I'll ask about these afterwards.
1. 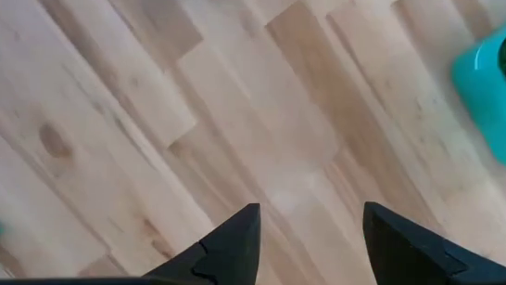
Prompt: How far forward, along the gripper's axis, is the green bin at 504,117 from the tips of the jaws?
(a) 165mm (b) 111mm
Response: (b) 111mm

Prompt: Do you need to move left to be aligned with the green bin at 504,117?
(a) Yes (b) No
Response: (b) No

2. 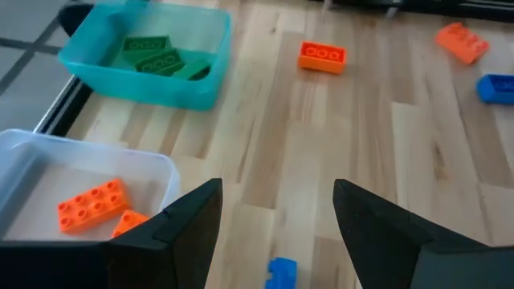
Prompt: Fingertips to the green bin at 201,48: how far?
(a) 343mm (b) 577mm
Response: (a) 343mm

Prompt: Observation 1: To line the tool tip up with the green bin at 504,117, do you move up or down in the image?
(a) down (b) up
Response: (b) up

